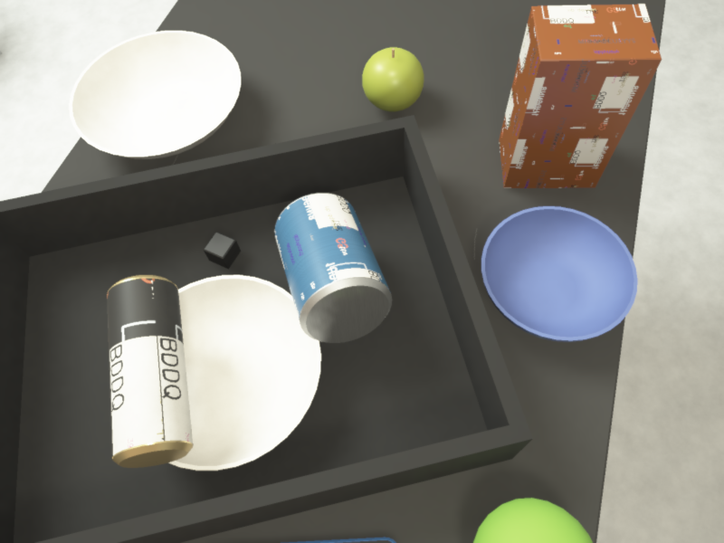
In this image, the depth of the bowl at (558, 273) is roughly 0.521 meters.
From the viewpoint of this photo, the point at (85, 385) is 0.493 meters away.
The camera's distance to the point at (111, 410) comes out to 0.398 meters.
The range from the camera to the point at (321, 309) is 0.425 meters.
The point at (357, 246) is at a depth of 0.446 meters.
